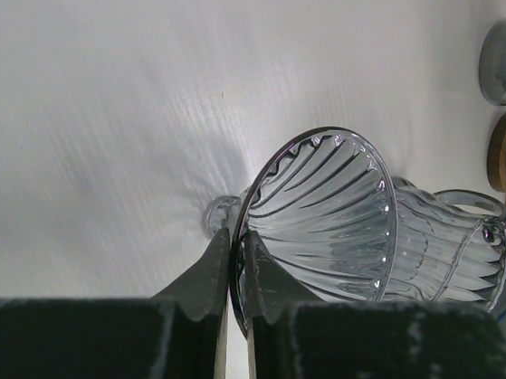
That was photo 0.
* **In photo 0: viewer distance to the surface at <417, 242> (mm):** 227
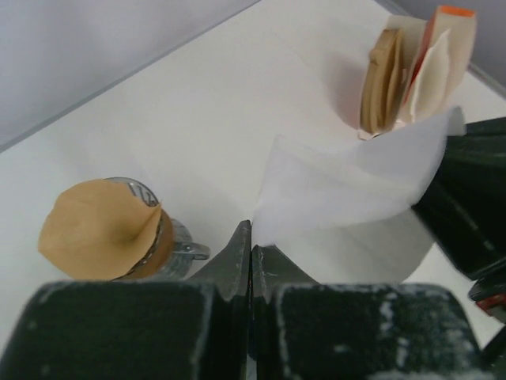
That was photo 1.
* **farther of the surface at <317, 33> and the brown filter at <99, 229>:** surface at <317, 33>
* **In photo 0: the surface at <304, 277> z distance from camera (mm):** 176
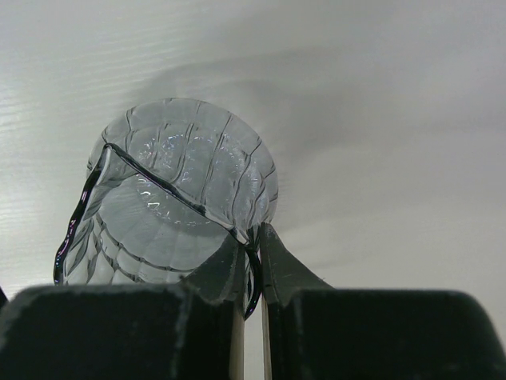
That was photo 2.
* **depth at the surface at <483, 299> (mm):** 250
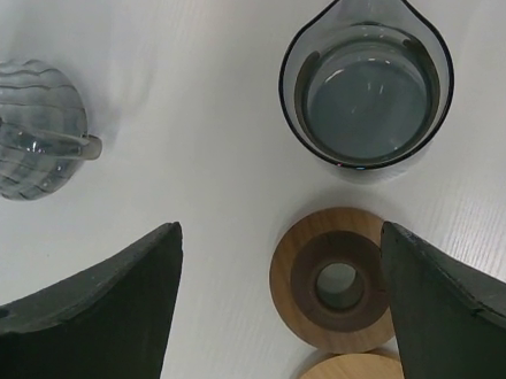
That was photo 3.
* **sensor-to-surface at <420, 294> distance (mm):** 107
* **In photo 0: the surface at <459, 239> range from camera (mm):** 221
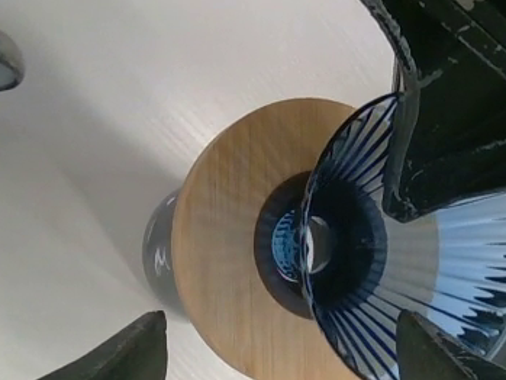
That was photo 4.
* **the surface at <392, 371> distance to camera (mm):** 170
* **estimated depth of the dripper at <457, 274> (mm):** 197
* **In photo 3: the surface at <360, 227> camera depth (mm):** 300
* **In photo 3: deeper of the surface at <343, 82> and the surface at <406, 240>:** surface at <343, 82>
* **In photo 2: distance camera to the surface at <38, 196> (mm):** 215
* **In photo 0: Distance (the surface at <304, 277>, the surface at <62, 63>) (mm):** 154
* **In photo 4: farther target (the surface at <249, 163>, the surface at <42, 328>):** surface at <42, 328>
